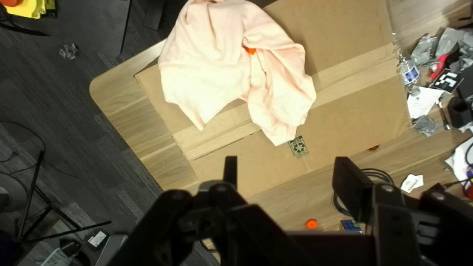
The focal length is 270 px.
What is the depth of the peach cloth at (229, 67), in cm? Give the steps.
Physical size ~ 28.6 cm
Opposite edges: (167, 37), (310, 108)
Size in pixels = sqrt((310 - 167)**2 + (108 - 37)**2) = 160 px
Depth = focal length * physical size / size in pixels = 270 * 28.6 / 160 = 48.3 cm
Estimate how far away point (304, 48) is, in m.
0.493
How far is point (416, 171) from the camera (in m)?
0.963
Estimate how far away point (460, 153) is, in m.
0.925
